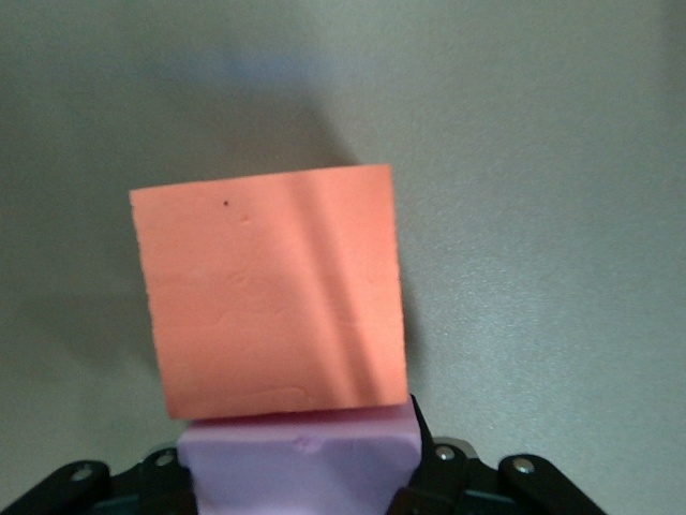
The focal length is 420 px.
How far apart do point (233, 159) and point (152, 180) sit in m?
0.032

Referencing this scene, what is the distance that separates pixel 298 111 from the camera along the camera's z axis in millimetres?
153

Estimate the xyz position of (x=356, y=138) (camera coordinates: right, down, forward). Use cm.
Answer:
(0.4, -4.5, 15.4)

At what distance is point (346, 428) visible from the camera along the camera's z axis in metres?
0.104

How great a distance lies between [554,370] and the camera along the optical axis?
0.545 feet

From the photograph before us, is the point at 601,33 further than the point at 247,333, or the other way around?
the point at 601,33

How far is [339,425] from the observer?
10.5 centimetres

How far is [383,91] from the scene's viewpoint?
0.152 meters

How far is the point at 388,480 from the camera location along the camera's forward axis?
10.3cm

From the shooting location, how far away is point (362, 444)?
0.101m

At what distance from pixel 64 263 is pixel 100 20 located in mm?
91

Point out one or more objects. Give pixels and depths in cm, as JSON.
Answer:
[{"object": "pink block", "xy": [301, 467], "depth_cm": 10.2}]

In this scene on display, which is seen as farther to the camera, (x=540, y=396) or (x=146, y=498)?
(x=540, y=396)

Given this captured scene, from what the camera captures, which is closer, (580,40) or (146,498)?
(146,498)

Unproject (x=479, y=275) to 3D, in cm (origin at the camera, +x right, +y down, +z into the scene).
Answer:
(5.2, 0.6, 16.1)

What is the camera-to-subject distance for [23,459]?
17.2 centimetres

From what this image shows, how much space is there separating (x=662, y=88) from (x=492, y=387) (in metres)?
0.130

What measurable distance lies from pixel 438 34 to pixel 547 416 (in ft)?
0.509
